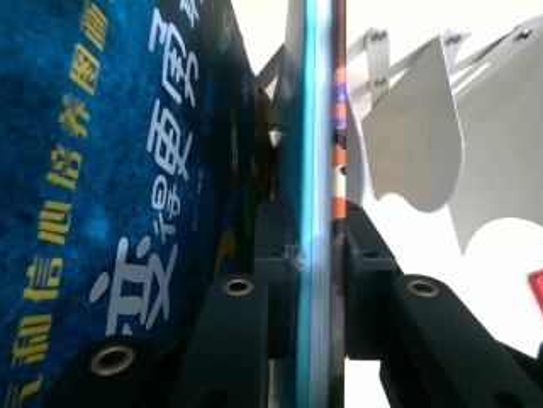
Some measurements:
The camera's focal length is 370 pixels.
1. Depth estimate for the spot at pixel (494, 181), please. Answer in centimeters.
29.2 cm
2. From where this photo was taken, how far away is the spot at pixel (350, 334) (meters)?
0.077 m
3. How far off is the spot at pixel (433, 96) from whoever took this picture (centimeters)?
22.7 cm
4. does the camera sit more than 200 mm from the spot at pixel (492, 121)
Yes
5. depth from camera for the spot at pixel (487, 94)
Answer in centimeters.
28.1 cm
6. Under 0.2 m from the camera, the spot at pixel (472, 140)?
No
